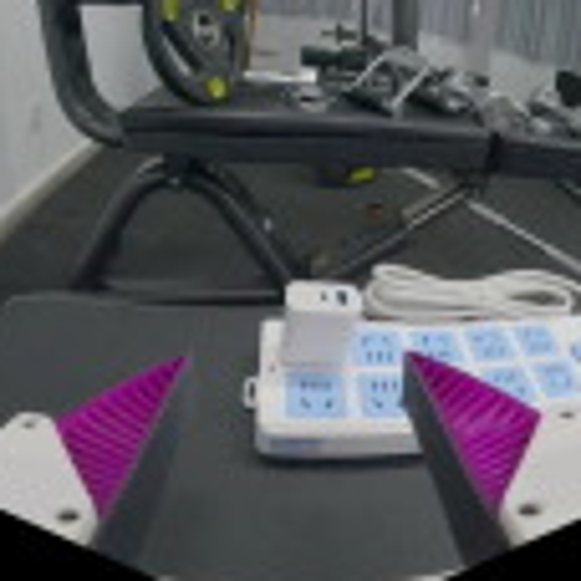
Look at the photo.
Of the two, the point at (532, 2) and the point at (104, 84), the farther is the point at (532, 2).
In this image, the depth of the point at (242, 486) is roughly 245 millimetres.
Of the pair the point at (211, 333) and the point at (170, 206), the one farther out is the point at (170, 206).
